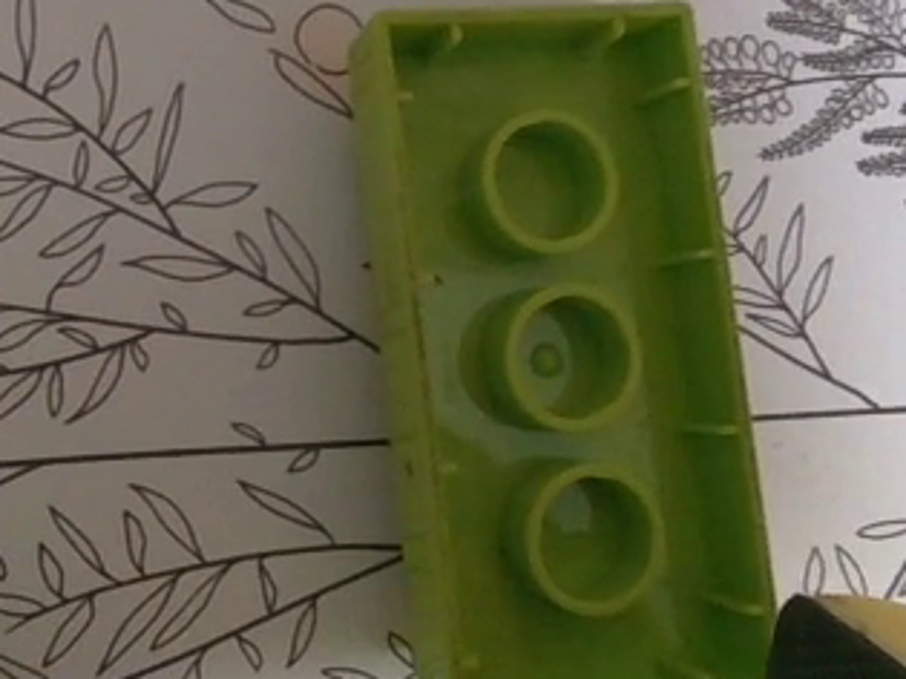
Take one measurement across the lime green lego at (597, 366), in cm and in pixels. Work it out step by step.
Actual size ≈ 3.2 cm
Endpoints: (389, 390), (738, 351)
Size in the image = √((738 − 389)² + (390 − 351)²) = 351 px
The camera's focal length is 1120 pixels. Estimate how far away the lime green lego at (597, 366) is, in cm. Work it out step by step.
Distance = focal length × actual size ÷ size in the image = 1120 × 3.2 ÷ 351 = 10.2 cm
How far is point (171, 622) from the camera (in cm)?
10.2
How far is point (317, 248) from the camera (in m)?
0.109
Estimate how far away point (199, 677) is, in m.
0.102
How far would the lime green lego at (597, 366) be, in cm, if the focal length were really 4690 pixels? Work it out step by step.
Distance = focal length × actual size ÷ size in the image = 4690 × 3.2 ÷ 351 = 42.8 cm
